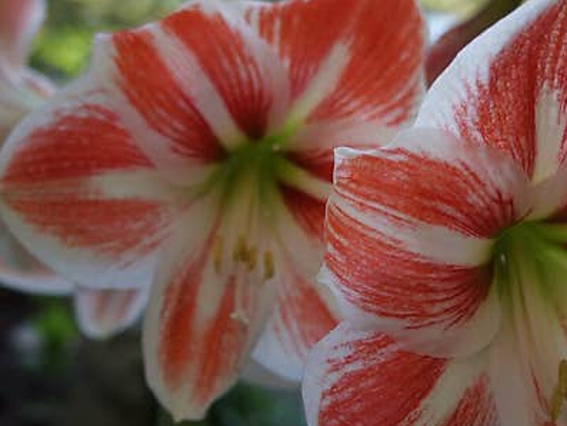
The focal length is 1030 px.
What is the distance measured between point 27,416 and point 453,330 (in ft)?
7.71

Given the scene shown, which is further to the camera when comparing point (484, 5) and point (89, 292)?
point (89, 292)

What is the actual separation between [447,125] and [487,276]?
0.23 ft

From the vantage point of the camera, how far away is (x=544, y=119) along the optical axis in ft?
1.10

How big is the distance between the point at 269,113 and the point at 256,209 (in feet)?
0.14

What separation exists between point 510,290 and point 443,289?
0.15 feet

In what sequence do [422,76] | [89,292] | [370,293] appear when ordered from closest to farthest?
[370,293], [422,76], [89,292]

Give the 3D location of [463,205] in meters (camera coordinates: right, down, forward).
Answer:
(0.06, 0.00, 0.33)

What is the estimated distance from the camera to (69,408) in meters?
2.25

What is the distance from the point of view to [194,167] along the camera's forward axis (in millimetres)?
434

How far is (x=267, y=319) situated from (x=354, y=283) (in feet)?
0.37

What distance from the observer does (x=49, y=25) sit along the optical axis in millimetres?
5435

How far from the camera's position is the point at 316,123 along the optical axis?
417mm

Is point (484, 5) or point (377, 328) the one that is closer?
point (377, 328)

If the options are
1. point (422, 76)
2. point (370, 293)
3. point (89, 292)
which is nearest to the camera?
point (370, 293)

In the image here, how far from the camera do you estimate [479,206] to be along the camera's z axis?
34 cm

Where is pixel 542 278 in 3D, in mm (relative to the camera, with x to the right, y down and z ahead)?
(96, 24, 378)

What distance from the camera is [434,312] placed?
0.34 m

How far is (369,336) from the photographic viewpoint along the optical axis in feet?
1.11

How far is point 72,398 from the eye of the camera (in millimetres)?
2257

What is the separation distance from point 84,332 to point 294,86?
0.71 feet

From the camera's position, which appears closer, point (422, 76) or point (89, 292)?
point (422, 76)

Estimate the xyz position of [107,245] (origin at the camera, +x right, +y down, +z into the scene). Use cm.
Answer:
(-7, 1, 43)
